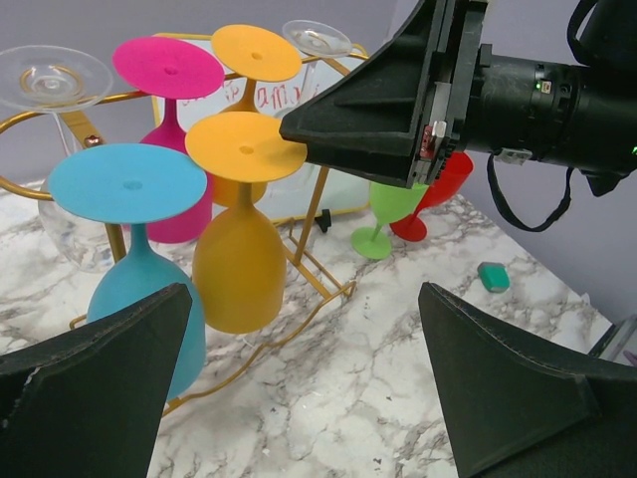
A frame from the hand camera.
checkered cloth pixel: No checkered cloth in view.
closer to camera (the point at x=542, y=424 vs the point at x=541, y=139): point at x=542, y=424
